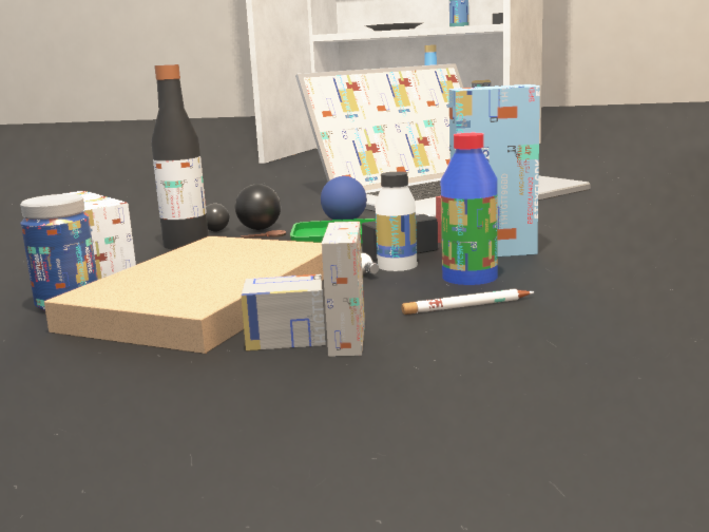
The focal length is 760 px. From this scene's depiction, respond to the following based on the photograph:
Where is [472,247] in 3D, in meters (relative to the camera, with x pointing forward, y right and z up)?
(0.767, 0.118, 0.019)

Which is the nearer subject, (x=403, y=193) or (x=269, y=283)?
(x=269, y=283)

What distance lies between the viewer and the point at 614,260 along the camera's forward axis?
84.1 cm

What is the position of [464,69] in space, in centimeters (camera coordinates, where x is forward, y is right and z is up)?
(211.1, 30.5, 54.5)

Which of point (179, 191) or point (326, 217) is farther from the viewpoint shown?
point (326, 217)

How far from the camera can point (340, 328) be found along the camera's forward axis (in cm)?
60.3

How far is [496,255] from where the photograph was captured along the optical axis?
2.580 feet

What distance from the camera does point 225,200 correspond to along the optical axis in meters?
1.33

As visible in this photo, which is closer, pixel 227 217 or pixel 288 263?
pixel 288 263

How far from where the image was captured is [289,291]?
24.39 inches

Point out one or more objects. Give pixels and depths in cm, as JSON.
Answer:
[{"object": "box", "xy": [283, 312], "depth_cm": 62.4}, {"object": "bottle", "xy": [396, 223], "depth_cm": 82.7}, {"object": "ball", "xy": [216, 216], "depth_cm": 106.1}, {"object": "jar", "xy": [57, 245], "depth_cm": 73.3}]

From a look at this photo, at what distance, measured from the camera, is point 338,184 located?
106.6cm

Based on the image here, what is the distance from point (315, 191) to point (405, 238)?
55.7cm

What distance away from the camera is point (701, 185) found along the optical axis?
1244 mm

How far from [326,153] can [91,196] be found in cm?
45.2

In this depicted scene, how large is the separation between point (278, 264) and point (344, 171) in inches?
20.40

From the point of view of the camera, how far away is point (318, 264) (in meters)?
0.81

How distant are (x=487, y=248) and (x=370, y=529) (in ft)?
1.42
